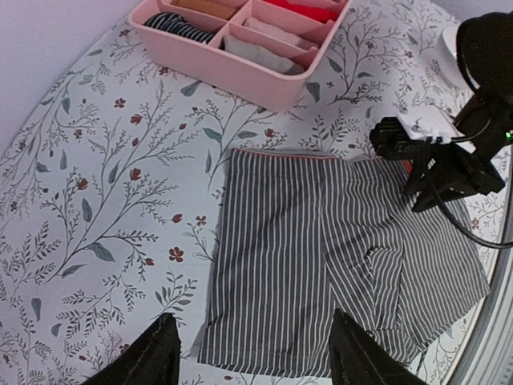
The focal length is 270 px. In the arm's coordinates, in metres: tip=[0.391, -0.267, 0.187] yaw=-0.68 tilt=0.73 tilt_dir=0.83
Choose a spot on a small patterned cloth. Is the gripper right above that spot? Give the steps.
Small patterned cloth: pixel (168, 22)
Where the gripper would land: (247, 288)
Offset right in the picture: about -0.101 m
Offset up in the picture: about 0.303 m
Picture right, in the arm's axes = (cos(yaw), sin(yaw)) = (cos(-0.68), sin(-0.68)) = (0.778, -0.629)
Picture up, in the arm's axes = (-sin(yaw), cos(yaw)) = (0.629, 0.778)
Move = offset right * picture right + offset up * picture up = -0.101 * (0.778, -0.629) + 0.303 * (0.629, 0.778) = (0.112, 0.299) m
Goal = tip + move = (0.391, -0.267) + (0.112, 0.299) = (0.503, 0.032) m
Distance to move = sqrt(0.112^2 + 0.299^2) = 0.319 m
Lined up (within 0.02 m)? 0.319 >= 0.02, so no
